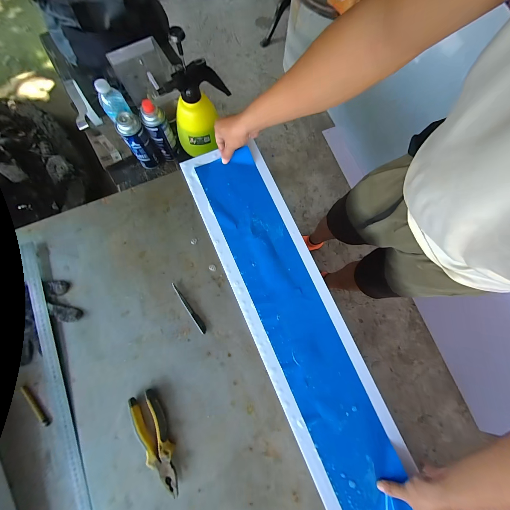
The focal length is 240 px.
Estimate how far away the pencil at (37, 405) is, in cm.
47.7
